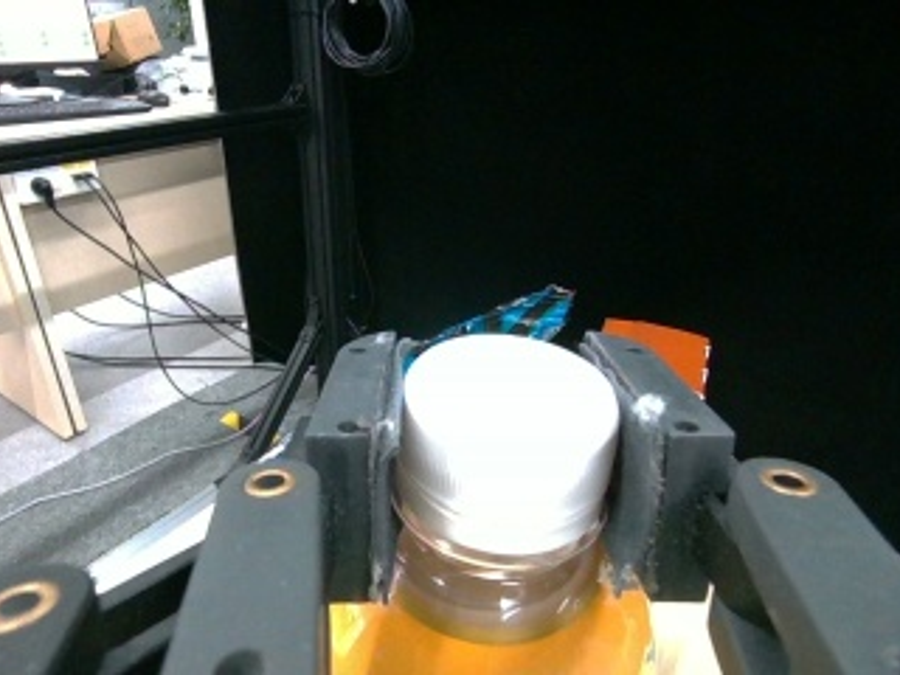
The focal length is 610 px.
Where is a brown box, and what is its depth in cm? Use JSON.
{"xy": [125, 29], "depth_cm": 164.2}
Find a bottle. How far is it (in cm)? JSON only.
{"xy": [504, 606], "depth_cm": 7.6}
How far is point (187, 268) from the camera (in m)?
1.64
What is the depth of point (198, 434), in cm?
157.1
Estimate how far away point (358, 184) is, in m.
1.36
